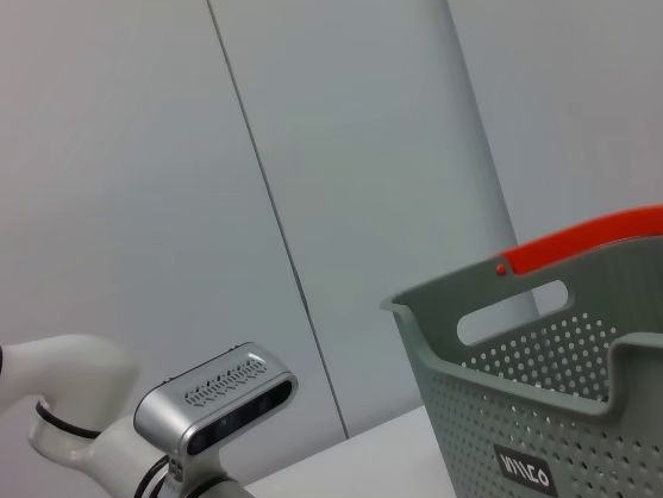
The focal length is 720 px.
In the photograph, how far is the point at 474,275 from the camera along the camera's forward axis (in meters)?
0.607

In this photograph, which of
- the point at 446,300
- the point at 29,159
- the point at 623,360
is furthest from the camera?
the point at 29,159

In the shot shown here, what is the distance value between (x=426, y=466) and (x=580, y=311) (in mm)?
220

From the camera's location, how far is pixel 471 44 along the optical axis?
881 mm

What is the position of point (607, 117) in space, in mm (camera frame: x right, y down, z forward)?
(273, -130, 716)

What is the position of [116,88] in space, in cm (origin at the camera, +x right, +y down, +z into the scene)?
(-23.5, -17.5, 78.9)

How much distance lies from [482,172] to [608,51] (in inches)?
10.90

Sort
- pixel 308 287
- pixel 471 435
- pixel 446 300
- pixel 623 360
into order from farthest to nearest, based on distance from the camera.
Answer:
pixel 308 287
pixel 446 300
pixel 471 435
pixel 623 360

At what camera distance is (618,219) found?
63.1 centimetres

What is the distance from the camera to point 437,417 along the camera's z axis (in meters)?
0.520

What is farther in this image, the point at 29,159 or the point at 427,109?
the point at 427,109

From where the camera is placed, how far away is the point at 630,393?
1.028ft

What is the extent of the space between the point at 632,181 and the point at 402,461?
0.362 meters

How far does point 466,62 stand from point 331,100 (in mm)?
179

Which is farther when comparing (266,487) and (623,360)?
(266,487)

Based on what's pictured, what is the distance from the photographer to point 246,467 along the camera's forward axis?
847 mm

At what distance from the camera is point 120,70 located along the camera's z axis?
0.790 m

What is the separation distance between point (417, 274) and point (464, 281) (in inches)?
12.47

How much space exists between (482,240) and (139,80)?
1.541ft

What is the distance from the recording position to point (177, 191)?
2.673 ft

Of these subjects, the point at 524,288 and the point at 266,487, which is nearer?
the point at 524,288

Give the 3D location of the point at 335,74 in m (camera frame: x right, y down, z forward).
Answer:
(0.004, -0.212, 0.872)

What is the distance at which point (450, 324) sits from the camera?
59.7 cm
